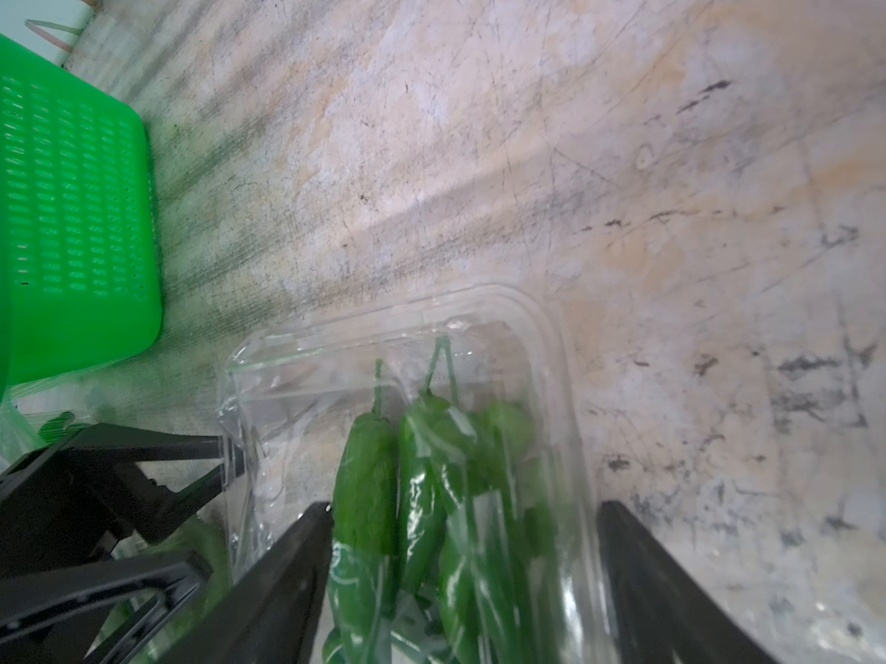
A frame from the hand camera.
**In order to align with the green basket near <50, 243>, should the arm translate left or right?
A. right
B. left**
B

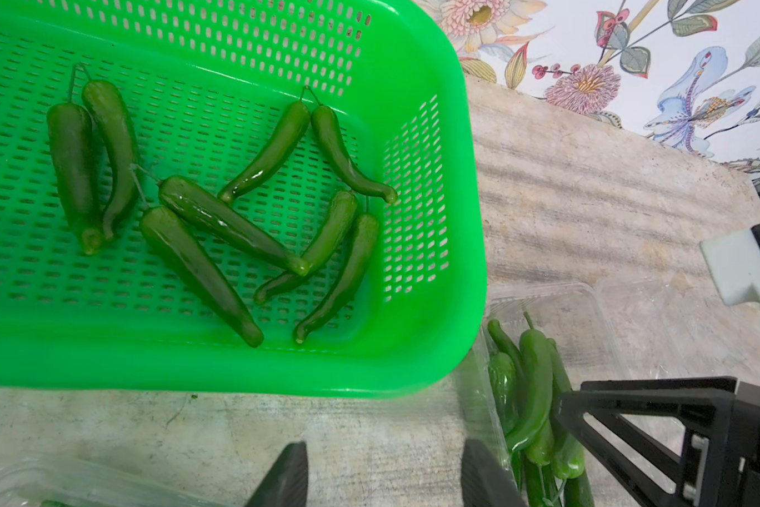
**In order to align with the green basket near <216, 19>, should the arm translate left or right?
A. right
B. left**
B

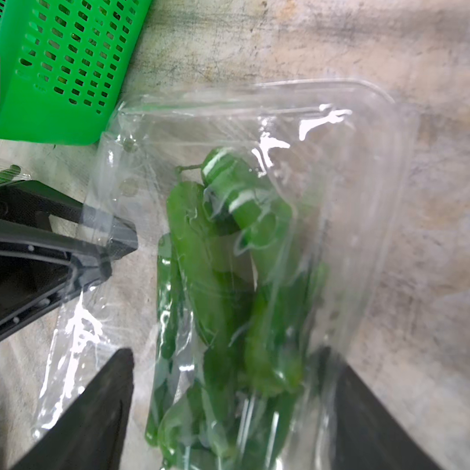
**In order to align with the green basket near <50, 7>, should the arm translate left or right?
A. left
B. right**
A

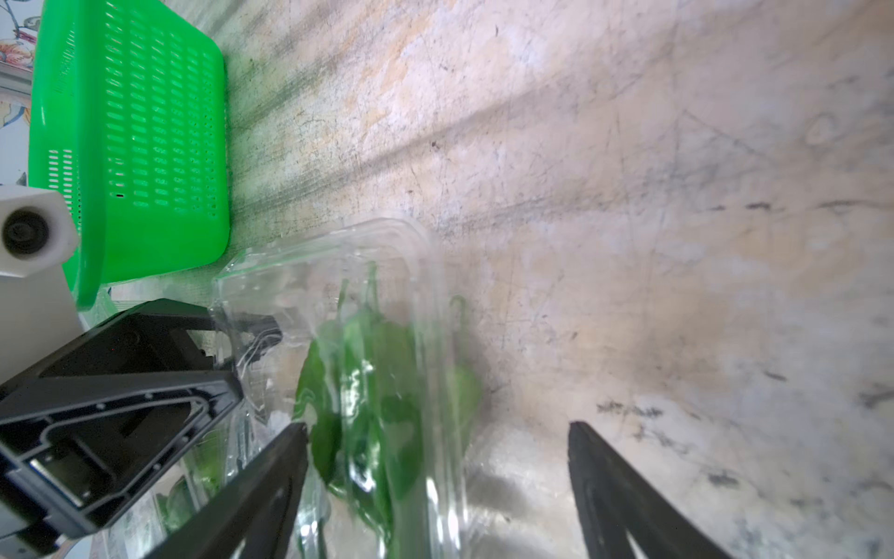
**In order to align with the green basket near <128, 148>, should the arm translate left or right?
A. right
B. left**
B

